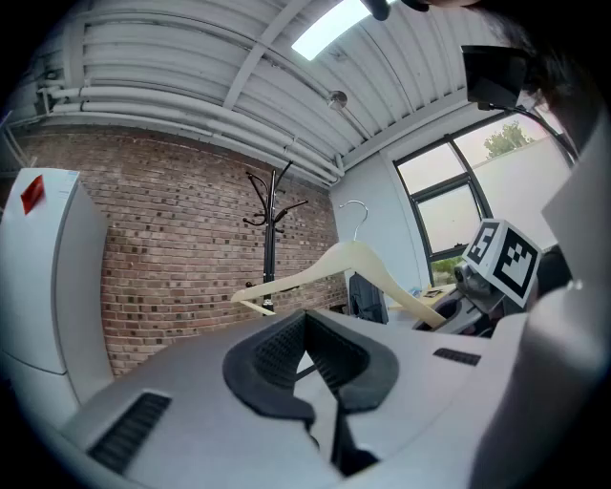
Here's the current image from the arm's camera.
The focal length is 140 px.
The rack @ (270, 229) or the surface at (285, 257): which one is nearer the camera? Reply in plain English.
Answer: When the rack @ (270, 229) and the surface at (285, 257) are compared by distance to the camera, the closer is the rack @ (270, 229).
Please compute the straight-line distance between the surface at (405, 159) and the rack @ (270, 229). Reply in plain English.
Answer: Between the surface at (405, 159) and the rack @ (270, 229), the distance is 2.36 m.
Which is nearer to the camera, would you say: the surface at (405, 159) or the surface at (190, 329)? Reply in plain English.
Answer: When the surface at (405, 159) and the surface at (190, 329) are compared by distance to the camera, the closer is the surface at (190, 329).
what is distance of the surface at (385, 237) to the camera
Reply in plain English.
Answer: The camera is separated from the surface at (385, 237) by 1.81 m.
